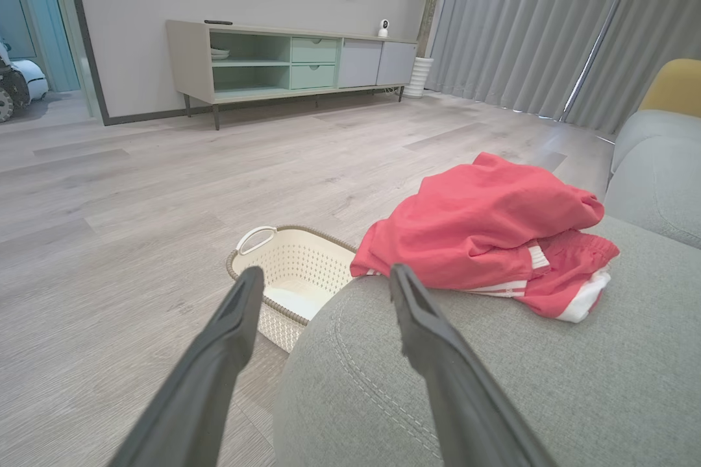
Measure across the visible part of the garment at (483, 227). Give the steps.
Physical span ≈ 19.7 cm
Opposite edges: (395, 209), (616, 256)
Apparent span = √((616 − 395)² + (256 − 209)²) = 226 px
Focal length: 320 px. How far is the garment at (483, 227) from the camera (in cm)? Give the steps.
Depth = focal length × physical span ÷ apparent span = 320 × 19.7 ÷ 226 = 27.9 cm
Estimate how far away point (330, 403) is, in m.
0.242
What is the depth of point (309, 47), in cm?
194.7
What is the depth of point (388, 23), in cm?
276.6
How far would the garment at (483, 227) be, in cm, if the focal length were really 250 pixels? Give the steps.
Depth = focal length × physical span ÷ apparent span = 250 × 19.7 ÷ 226 = 21.8 cm
